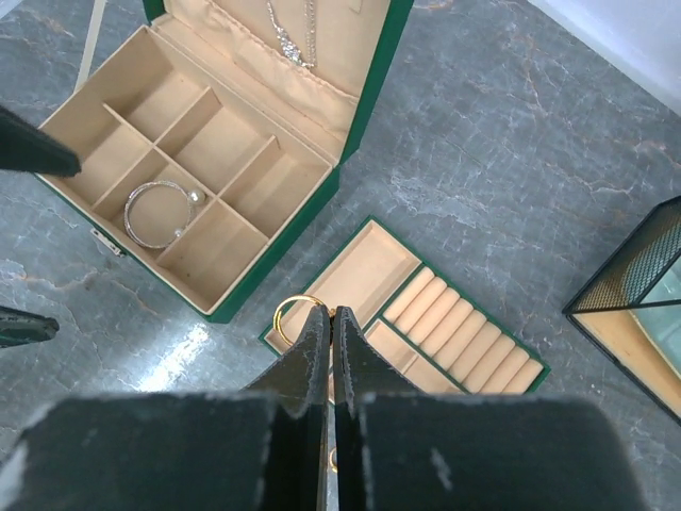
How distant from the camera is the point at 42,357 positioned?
1.256 ft

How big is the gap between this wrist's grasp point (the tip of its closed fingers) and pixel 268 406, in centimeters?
11.5

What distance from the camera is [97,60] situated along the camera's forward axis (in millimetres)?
438

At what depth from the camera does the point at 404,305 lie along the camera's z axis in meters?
0.380

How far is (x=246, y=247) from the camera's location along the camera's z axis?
15.76 inches

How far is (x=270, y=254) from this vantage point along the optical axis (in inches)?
14.33

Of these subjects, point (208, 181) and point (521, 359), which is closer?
point (521, 359)

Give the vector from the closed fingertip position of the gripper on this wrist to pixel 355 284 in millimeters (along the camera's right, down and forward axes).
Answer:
(18, 6, 248)

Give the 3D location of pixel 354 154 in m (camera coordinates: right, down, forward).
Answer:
(0.017, -0.104, 0.426)

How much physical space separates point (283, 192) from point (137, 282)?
0.165m

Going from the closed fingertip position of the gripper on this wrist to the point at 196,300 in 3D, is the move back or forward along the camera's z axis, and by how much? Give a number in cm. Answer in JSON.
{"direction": "forward", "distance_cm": 19.7}

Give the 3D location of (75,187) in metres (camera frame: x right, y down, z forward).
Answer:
(-0.259, -0.067, 0.405)

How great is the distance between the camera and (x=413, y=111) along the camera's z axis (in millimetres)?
435

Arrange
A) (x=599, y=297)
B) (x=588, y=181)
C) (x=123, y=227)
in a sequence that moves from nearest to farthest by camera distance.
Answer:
1. (x=599, y=297)
2. (x=123, y=227)
3. (x=588, y=181)

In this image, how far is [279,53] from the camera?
0.326 meters

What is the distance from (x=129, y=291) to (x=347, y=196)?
0.230 meters

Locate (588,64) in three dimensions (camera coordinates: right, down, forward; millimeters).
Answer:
(274, -210, 451)

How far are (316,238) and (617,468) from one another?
0.382 m

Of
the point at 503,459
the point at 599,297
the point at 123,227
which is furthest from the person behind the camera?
the point at 123,227

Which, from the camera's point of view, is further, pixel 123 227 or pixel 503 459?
pixel 123 227

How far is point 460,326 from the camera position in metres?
0.380

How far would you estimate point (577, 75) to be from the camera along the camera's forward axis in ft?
1.469

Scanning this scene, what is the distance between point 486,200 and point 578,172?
10.3cm

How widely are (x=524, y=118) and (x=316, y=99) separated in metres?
0.238

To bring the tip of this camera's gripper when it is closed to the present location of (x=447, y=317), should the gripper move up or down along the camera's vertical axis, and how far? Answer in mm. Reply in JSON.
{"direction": "down", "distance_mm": 35}

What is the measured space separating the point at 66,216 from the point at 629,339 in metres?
0.552
